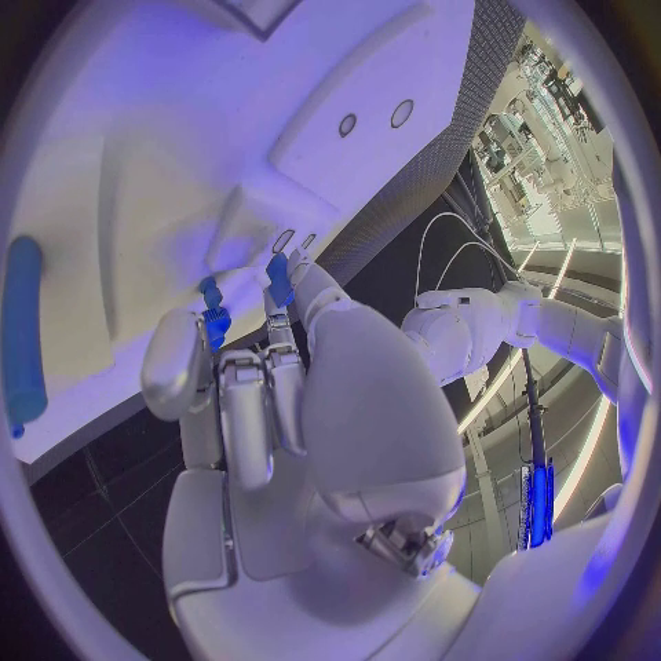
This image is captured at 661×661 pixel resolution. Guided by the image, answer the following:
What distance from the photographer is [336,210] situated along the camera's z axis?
0.164m

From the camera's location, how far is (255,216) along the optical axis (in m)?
0.100

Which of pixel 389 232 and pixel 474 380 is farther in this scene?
pixel 474 380

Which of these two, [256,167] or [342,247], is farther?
[342,247]

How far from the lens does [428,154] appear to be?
7.09 inches

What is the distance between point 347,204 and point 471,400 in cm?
129.8

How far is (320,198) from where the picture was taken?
133 millimetres

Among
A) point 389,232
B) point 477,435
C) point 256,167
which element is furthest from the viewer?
point 477,435

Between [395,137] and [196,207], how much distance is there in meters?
0.146

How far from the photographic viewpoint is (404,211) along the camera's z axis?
344 mm

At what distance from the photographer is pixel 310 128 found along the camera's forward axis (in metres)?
0.070

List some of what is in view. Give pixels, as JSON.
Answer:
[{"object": "board", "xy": [207, 123]}, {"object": "blue cylinder", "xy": [21, 338]}]

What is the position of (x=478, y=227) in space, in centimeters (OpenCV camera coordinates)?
(52.4, -27.9, 46.7)

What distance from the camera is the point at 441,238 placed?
0.578 meters

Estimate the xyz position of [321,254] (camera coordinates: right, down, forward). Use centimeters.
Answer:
(-0.4, -8.6, 25.5)

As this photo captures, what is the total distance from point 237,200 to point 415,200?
14.72 inches

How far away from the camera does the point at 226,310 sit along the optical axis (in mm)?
176

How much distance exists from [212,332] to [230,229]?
0.317ft
